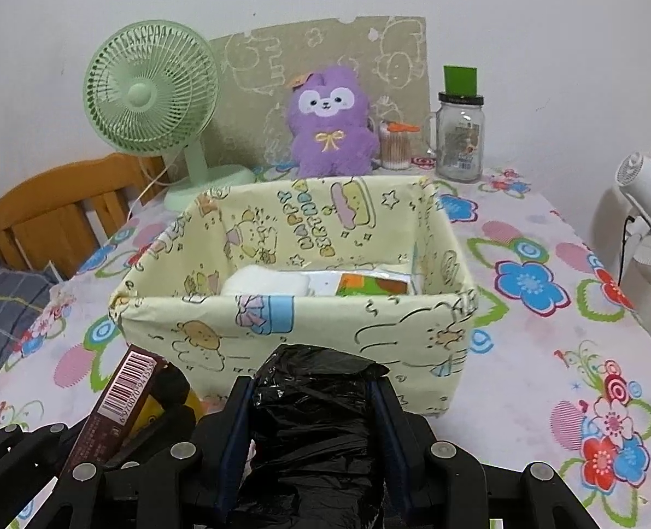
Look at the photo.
Q: The surface at (x=158, y=228) and the orange-green packet at (x=373, y=285): which one is nearer to the camera? Tell me briefly.
A: The nearer one is the orange-green packet at (x=373, y=285).
Q: Please determine how far apart the orange-green packet at (x=373, y=285) and the floral tablecloth at (x=561, y=310) are. Tell me briefly.
A: About 181 millimeters.
Q: How far does the camera sit from the floral tablecloth at (x=561, y=310)? Tell me briefly.
A: Somewhere near 250 millimeters.
Q: Which is the more faraway one, the surface at (x=550, y=165) or the surface at (x=287, y=435)? Tell me briefly.
A: It would be the surface at (x=550, y=165).
Q: What's the distance from my viewpoint to the surface at (x=458, y=103)? Tell me briefly.
A: Depth: 430 millimeters.
Q: If I drew a straight line from the surface at (x=550, y=165) to the surface at (x=287, y=435), how long would it be? Tell me briefly.
A: The distance is about 749 millimeters.
